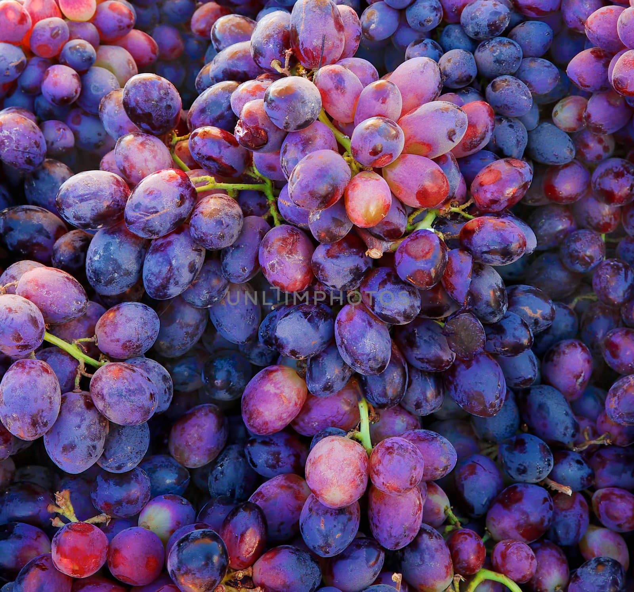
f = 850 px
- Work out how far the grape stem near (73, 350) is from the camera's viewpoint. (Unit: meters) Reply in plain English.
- 0.278 m.
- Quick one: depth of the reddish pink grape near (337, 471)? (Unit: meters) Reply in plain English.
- About 0.264 m.
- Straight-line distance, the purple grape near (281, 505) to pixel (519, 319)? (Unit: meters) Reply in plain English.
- 0.102 m
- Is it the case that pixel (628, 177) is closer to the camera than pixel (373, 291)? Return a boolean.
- False
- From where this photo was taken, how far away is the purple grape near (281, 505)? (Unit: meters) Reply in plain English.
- It's 0.282 m away.
